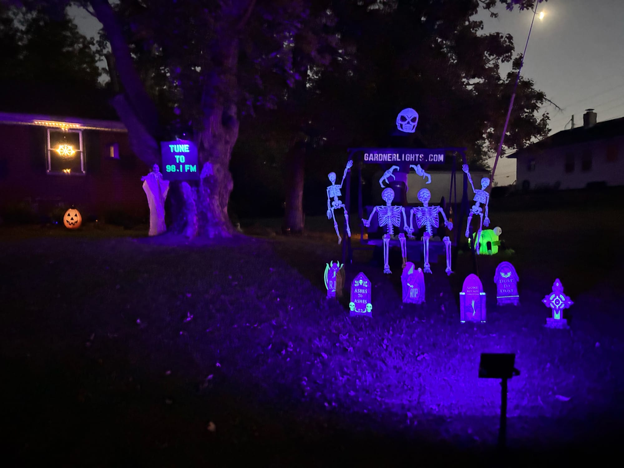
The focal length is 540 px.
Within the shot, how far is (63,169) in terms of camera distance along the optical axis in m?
19.3

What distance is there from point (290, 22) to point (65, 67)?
24361 mm

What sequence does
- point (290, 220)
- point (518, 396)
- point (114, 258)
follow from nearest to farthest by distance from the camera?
point (518, 396), point (114, 258), point (290, 220)

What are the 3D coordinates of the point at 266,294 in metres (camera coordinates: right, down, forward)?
(-0.62, 0.83, 7.32)

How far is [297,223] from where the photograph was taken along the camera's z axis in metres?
18.5

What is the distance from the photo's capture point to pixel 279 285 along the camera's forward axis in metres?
7.81

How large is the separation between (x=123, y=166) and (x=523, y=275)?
16195 millimetres

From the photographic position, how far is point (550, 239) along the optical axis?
13867 millimetres

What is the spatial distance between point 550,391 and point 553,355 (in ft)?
2.35

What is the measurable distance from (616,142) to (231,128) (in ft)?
96.0

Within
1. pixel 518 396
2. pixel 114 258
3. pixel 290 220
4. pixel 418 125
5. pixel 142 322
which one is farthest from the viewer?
pixel 290 220

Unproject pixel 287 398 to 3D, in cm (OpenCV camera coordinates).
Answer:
(-22, 145, 471)

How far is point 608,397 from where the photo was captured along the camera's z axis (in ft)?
16.0

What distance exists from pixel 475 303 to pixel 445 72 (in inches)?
404

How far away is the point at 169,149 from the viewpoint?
12469 millimetres

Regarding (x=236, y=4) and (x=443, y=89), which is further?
(x=443, y=89)

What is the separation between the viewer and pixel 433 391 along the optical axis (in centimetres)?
498

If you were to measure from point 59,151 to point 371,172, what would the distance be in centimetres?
1651

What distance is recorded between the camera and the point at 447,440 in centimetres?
412

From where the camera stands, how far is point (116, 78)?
25844 mm

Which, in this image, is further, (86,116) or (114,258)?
(86,116)

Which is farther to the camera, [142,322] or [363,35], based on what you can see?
[363,35]

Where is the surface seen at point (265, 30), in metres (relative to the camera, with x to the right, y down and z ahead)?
(-1.02, -4.50, 11.83)
